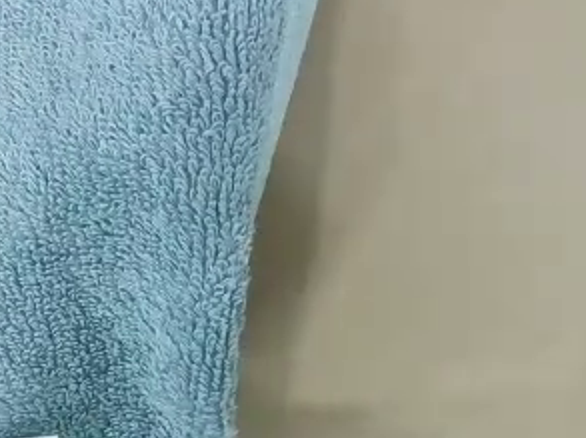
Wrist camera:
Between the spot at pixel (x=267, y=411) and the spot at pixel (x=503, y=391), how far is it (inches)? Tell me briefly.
I get 2.0 inches.
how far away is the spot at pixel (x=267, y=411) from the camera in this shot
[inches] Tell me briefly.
Roughly 5.8 inches from the viewpoint.
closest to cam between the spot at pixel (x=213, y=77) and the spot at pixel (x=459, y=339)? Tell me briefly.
Should be the spot at pixel (x=213, y=77).
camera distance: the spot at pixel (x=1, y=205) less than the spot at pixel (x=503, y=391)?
yes
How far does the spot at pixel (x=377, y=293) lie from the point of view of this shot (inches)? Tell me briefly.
That's 5.6 inches.
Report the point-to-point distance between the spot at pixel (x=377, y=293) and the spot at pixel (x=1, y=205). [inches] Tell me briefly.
Around 2.9 inches.
